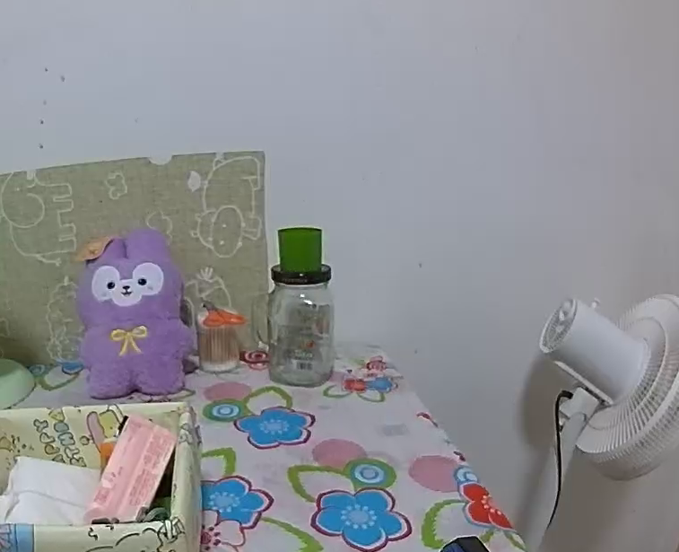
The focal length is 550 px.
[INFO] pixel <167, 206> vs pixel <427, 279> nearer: pixel <167, 206>
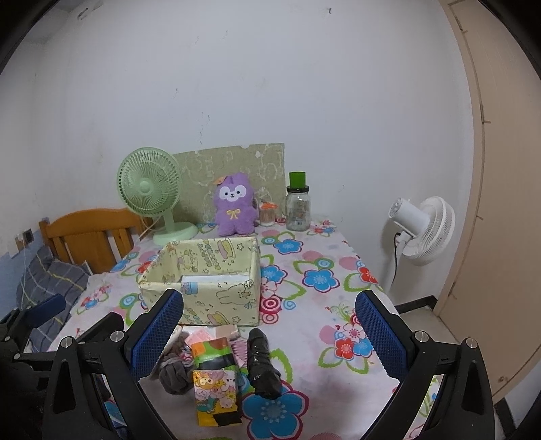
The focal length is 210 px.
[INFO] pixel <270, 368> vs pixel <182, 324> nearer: pixel <270, 368>
